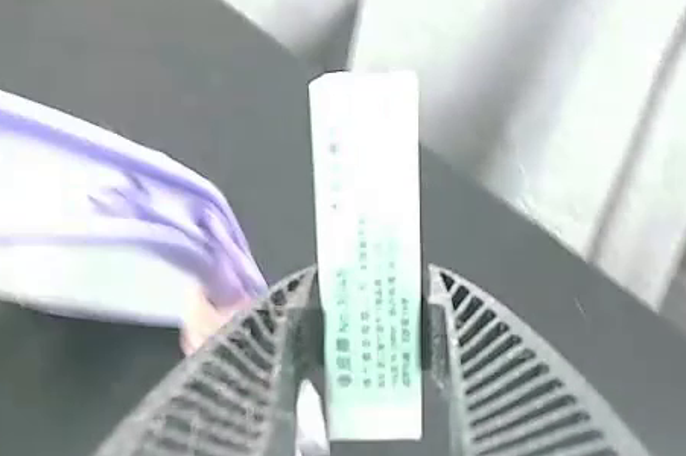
width of the white stick = 19 millimetres
the white stick maximum length = 68 millimetres
